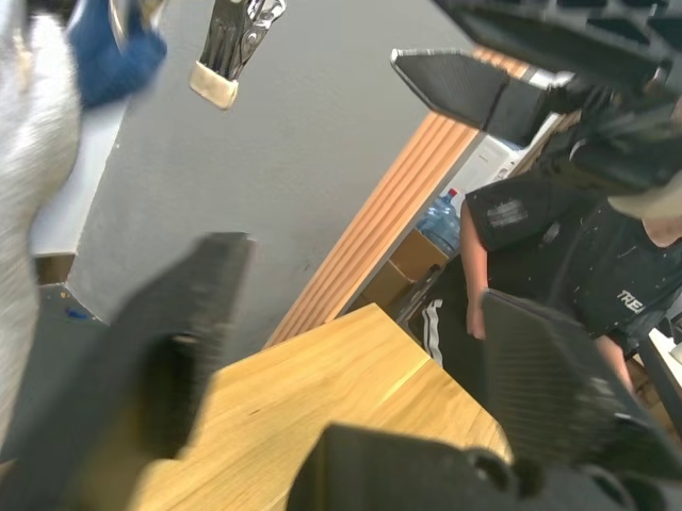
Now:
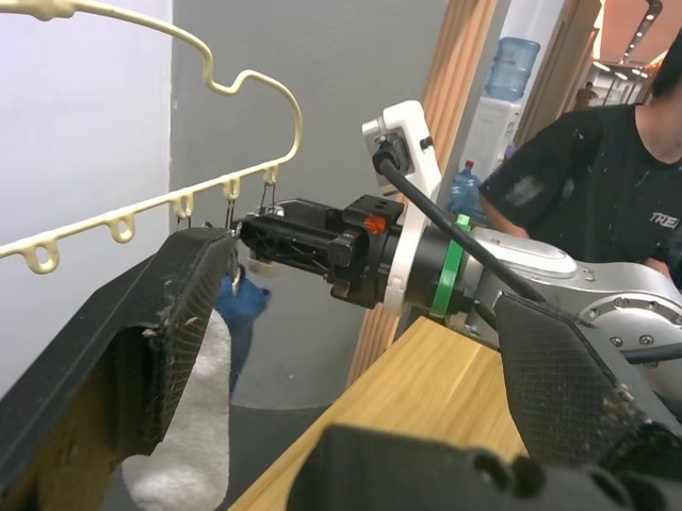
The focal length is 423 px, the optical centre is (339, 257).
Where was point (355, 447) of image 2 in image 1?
on the gripper
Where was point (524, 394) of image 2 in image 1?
on the gripper
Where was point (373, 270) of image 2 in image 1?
moved
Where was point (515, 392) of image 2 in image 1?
on the gripper
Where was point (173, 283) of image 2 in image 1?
on the gripper
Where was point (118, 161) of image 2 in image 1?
out of view
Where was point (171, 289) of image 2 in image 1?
on the gripper
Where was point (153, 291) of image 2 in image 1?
on the gripper
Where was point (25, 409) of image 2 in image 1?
on the gripper
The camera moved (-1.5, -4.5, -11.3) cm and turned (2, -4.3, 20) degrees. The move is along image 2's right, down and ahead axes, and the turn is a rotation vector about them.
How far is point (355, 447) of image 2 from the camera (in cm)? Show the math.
Match in image 1: it moves with the camera, so can't triangulate
Depth by eye ≈ 5.6 cm
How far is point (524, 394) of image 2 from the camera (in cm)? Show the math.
Match in image 1: it moves with the camera, so can't triangulate
Depth by eye ≈ 8.9 cm
